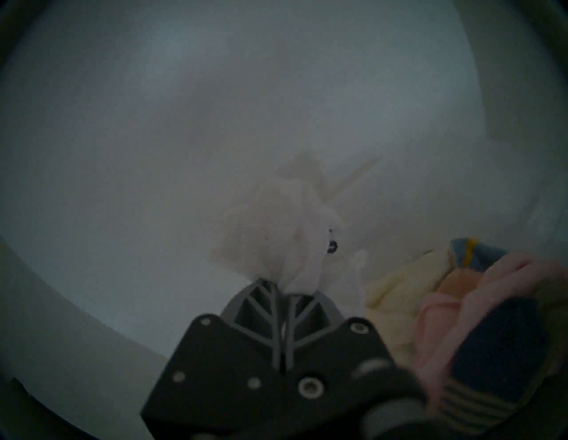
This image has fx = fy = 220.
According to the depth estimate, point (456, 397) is 14.3 cm from the camera.
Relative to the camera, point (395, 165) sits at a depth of 42.0 cm.
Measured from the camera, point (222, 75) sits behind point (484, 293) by 9.3 cm.
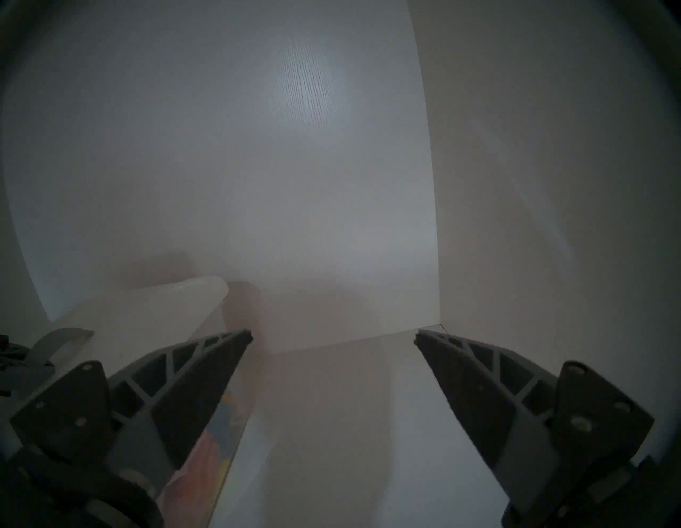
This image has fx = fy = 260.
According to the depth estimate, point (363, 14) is 35.5 cm from the camera.
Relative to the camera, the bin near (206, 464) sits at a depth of 24.9 cm.
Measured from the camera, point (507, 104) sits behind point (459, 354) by 14.5 cm.
